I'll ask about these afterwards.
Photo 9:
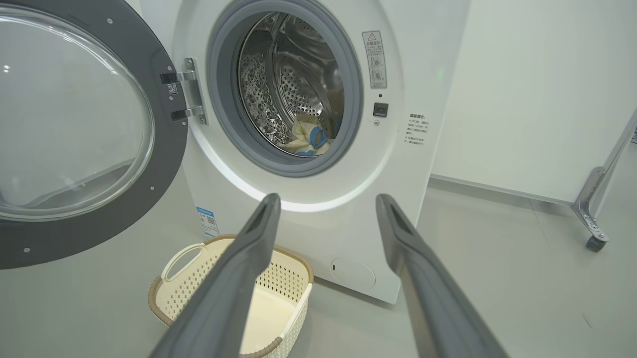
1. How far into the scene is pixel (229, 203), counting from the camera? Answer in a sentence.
The depth of pixel (229, 203) is 61.2 centimeters.
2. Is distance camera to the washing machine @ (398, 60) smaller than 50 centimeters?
Yep
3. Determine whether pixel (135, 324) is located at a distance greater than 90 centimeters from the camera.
Nope
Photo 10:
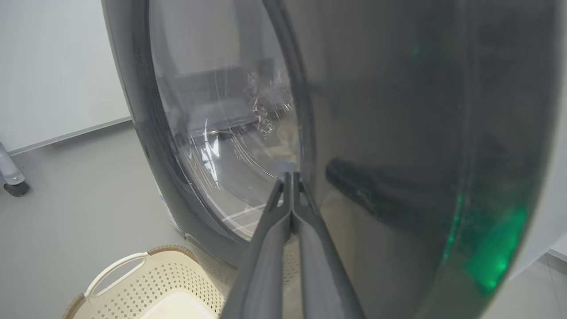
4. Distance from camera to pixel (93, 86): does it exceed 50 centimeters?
Yep
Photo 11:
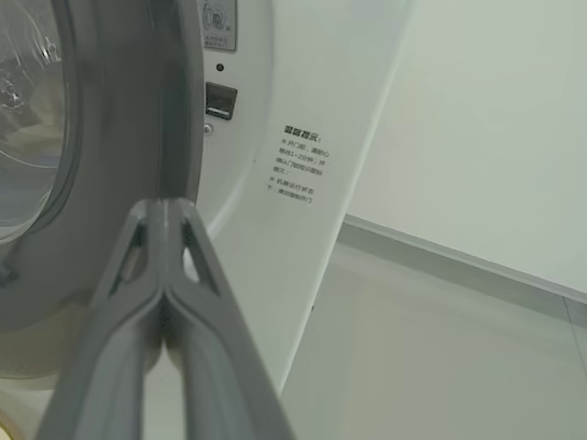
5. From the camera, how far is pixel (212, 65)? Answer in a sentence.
Relative to the camera, pixel (212, 65) sits at a depth of 32.5 centimeters.
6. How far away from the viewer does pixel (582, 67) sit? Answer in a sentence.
The distance from the camera to pixel (582, 67) is 88.8 centimeters.
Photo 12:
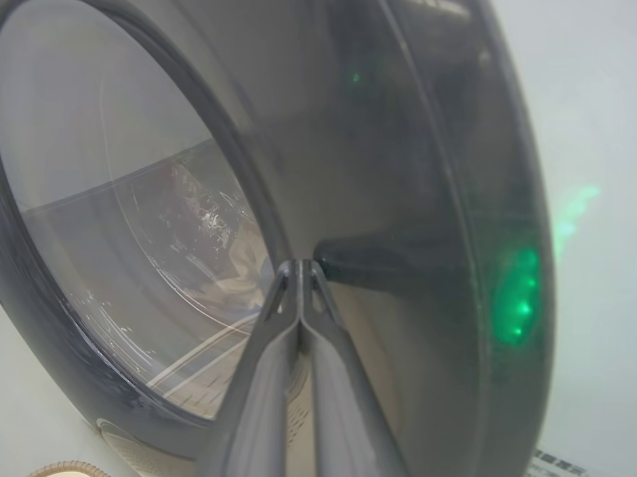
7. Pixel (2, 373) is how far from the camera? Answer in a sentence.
The camera sees pixel (2, 373) at a depth of 56.6 centimeters.
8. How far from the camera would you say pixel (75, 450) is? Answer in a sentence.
The photo places pixel (75, 450) at a depth of 45.6 centimeters.
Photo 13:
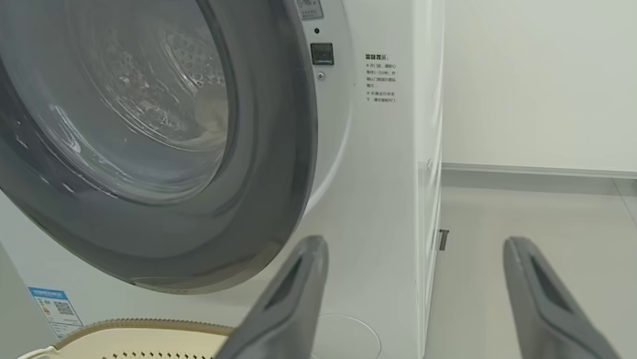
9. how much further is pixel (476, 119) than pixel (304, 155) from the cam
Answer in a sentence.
With pixel (304, 155) set to zero depth, pixel (476, 119) sits at 66.6 centimeters.
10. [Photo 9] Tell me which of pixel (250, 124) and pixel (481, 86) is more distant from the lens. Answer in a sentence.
In terms of distance to the camera, between pixel (250, 124) and pixel (481, 86) the larger belongs to pixel (481, 86).
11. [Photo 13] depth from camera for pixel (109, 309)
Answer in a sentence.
From the lens, pixel (109, 309) is about 67.7 centimeters away.
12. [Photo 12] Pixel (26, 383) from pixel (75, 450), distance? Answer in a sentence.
The distance from pixel (26, 383) to pixel (75, 450) is 20.6 centimeters.
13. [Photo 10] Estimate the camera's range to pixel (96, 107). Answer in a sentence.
The depth of pixel (96, 107) is 85.3 centimeters.
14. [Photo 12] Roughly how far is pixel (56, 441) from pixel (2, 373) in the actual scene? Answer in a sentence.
Taking depth into account, pixel (56, 441) and pixel (2, 373) are 23.4 centimeters apart.
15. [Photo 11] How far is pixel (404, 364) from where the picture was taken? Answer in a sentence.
The distance from the camera to pixel (404, 364) comes out to 88.2 centimeters.
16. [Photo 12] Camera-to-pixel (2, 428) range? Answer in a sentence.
The depth at pixel (2, 428) is 47.1 centimeters.
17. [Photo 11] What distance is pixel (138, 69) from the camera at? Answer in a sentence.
The camera is separated from pixel (138, 69) by 22.3 centimeters.
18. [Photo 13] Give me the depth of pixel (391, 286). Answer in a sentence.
The photo places pixel (391, 286) at a depth of 53.0 centimeters.
